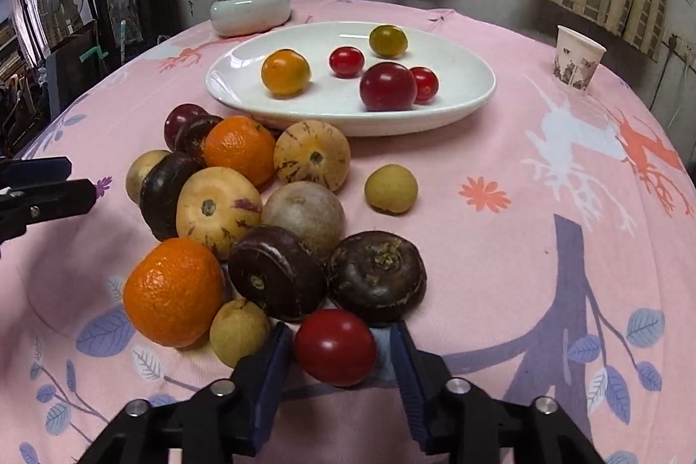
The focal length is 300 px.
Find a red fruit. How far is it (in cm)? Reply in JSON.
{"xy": [333, 344], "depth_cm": 10.3}
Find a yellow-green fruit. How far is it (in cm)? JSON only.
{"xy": [239, 328], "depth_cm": 10.5}
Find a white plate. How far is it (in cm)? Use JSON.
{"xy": [467, 80], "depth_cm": 23.2}
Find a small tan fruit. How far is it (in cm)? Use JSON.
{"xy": [141, 167], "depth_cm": 15.9}
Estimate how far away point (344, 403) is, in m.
0.111
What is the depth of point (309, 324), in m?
0.108
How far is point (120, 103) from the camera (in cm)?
27.1
